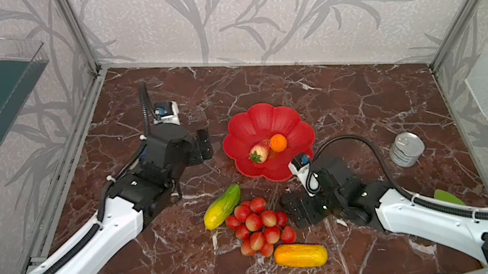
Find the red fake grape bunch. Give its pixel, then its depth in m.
(256, 229), 0.832 m
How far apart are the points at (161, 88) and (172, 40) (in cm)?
16.8
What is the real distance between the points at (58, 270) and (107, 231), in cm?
7.7
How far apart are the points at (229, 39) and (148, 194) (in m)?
0.72
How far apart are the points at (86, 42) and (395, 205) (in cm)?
103.5
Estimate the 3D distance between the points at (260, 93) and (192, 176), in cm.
35.6
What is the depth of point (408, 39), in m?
1.22
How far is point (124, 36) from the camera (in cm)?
117.9
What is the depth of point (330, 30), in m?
1.18
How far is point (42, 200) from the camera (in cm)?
98.2
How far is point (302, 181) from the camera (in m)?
0.80
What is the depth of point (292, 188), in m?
0.95
